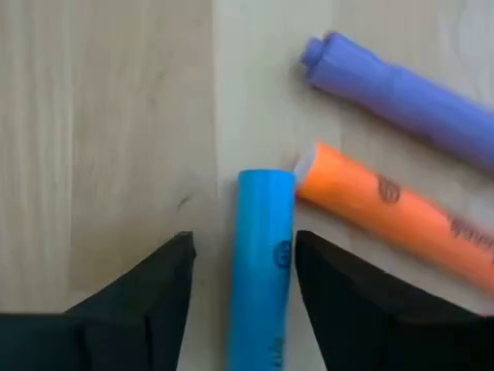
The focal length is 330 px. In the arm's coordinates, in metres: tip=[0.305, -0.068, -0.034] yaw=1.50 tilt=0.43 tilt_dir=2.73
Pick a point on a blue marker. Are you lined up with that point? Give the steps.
Blue marker: at (263, 270)
Going straight down, the gripper lands at: (241, 243)
Offset right in the picture ≈ 0.003 m
Offset up in the picture ≈ -0.006 m
Picture right, in the arm's axes = (cos(yaw), sin(yaw)) = (cos(1.50), sin(1.50)) = (0.071, 0.997)
Picture up, in the arm's axes = (-sin(yaw), cos(yaw)) = (-0.997, 0.071)
Move = offset right · picture right + offset up · picture up = 0.003 · (0.071, 0.997) + (-0.006) · (-0.997, 0.071) = (0.006, 0.003) m
Target = tip + move = (0.305, -0.068) + (0.006, 0.003) = (0.311, -0.065) m
Distance to move = √(0.006² + 0.003²) = 0.007 m
Lined up (within 0.02 m)? 0.007 < 0.02, so yes
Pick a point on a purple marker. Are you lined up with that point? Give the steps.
Purple marker: at (423, 104)
Going straight down, the gripper lands at: (241, 243)
Offset right in the picture ≈ 0.052 m
Offset up in the picture ≈ 0.043 m
Picture right, in the arm's axes = (cos(yaw), sin(yaw)) = (cos(1.50), sin(1.50)) = (0.071, 0.997)
Picture up, in the arm's axes = (-sin(yaw), cos(yaw)) = (-0.997, 0.071)
Move = offset right · picture right + offset up · picture up = 0.052 · (0.071, 0.997) + 0.043 · (-0.997, 0.071) = (-0.039, 0.055) m
Target = tip + move = (0.305, -0.068) + (-0.039, 0.055) = (0.266, -0.013) m
Distance to move = √((-0.039)² + 0.055²) = 0.067 m
Lined up (within 0.02 m)? 0.067 ≥ 0.02, so no
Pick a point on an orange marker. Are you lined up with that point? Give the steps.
Orange marker: at (402, 222)
Going straight down, the gripper lands at: (241, 243)
Offset right in the picture ≈ 0.046 m
Offset up in the picture ≈ 0.007 m
Picture right, in the arm's axes = (cos(yaw), sin(yaw)) = (cos(1.50), sin(1.50)) = (0.071, 0.997)
Picture up, in the arm's axes = (-sin(yaw), cos(yaw)) = (-0.997, 0.071)
Move = offset right · picture right + offset up · picture up = 0.046 · (0.071, 0.997) + 0.007 · (-0.997, 0.071) = (-0.004, 0.046) m
Target = tip + move = (0.305, -0.068) + (-0.004, 0.046) = (0.301, -0.022) m
Distance to move = √((-0.004)² + 0.046²) = 0.046 m
Lined up (within 0.02 m)? 0.046 ≥ 0.02, so no
